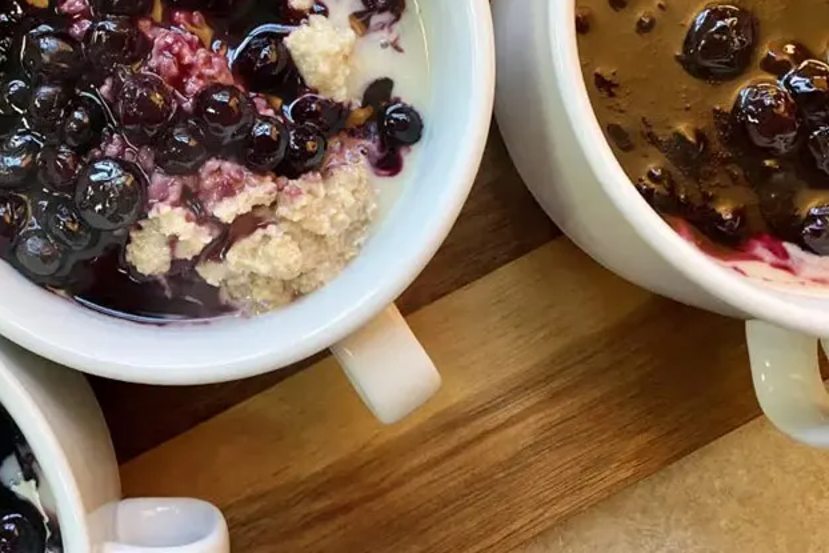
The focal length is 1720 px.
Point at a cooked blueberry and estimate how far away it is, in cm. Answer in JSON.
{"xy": [719, 43], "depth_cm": 31.7}
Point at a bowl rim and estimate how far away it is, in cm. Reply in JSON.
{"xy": [283, 319], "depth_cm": 31.2}
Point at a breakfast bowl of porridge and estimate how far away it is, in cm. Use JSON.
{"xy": [177, 72], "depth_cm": 31.9}
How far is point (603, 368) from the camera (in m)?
0.36
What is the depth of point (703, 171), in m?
0.32
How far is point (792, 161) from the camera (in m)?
0.32
